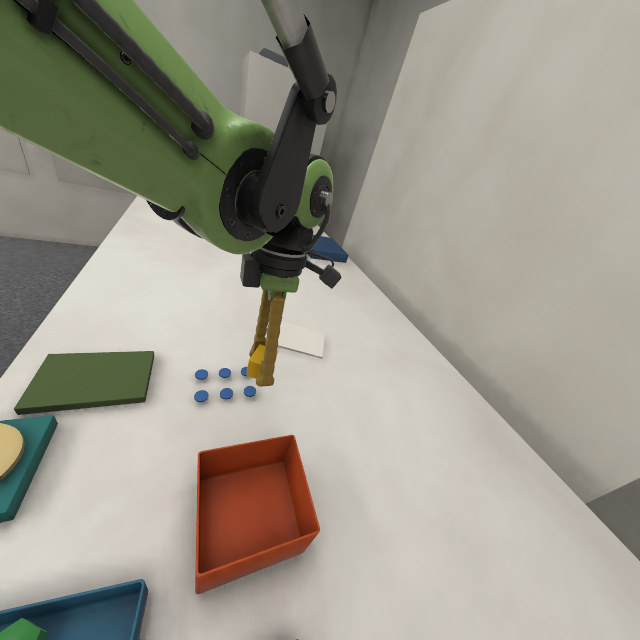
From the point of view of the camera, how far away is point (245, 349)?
2.282 ft

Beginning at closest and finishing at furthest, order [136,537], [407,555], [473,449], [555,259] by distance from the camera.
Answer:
[136,537] → [407,555] → [473,449] → [555,259]

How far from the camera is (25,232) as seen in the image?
2.031 metres

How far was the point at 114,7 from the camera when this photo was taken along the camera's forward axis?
0.104m

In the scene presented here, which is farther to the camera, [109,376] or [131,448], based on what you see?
[109,376]

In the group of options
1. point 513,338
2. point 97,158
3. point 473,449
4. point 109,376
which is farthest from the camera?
point 513,338

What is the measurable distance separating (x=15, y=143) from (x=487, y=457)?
3114 millimetres

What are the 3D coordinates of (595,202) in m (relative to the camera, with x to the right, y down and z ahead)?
(0.693, -0.296, 0.642)

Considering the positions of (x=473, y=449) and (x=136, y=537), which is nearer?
(x=136, y=537)

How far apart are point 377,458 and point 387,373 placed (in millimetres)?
282

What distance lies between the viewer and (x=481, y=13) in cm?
91.6

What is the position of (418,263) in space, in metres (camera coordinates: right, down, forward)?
(0.449, -0.257, 1.161)

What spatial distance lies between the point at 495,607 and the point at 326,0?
4.023 meters

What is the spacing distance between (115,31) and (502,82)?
4.009ft

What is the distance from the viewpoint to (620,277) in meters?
0.602

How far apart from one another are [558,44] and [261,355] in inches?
45.95

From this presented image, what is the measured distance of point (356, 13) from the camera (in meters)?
2.536

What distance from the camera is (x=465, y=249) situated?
95.6 centimetres

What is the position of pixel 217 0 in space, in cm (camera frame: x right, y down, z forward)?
(-88.7, -276.3, 220.6)

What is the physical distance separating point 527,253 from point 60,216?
3.054 metres

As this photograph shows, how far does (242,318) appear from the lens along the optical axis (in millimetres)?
800

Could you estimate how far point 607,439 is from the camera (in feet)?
2.021

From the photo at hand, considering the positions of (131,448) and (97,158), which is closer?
(97,158)
